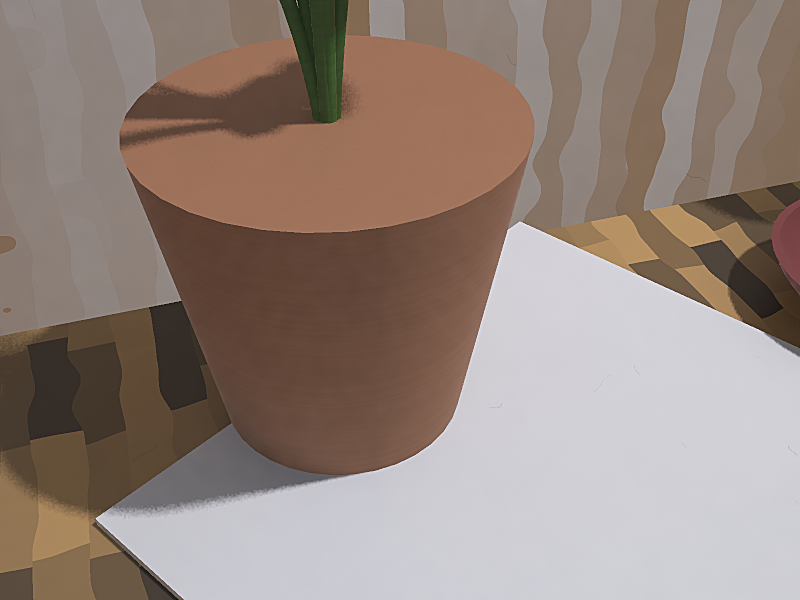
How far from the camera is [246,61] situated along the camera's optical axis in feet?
0.963

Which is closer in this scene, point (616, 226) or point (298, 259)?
point (298, 259)

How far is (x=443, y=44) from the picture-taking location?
20.07 inches

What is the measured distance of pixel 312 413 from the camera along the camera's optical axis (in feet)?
0.897

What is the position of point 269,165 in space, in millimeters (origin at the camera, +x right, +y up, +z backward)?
(-33, 34, -245)

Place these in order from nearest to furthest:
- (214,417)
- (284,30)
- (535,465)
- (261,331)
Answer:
(261,331) → (535,465) → (214,417) → (284,30)

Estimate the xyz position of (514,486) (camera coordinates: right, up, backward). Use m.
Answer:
(0.035, -0.057, -0.293)

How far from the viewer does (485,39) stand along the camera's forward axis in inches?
20.32

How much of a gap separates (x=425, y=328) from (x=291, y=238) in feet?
0.170

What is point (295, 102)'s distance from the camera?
10.71 inches

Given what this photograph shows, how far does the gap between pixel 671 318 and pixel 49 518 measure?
223 millimetres

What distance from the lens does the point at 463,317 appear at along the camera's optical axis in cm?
26.8

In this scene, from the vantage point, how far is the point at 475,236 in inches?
9.60

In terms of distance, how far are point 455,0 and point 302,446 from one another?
0.294 metres

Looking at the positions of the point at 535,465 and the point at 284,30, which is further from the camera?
the point at 284,30

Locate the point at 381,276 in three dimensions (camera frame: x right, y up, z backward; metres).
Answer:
(-0.004, 0.006, -0.234)

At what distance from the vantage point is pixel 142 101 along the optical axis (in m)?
0.273

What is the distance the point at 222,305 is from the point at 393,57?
9.9 centimetres

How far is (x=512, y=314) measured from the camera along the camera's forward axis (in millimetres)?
358

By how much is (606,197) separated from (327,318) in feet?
1.320

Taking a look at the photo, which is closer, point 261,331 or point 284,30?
point 261,331

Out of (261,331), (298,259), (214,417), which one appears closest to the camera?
(298,259)

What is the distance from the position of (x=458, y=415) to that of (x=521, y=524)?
0.048 m
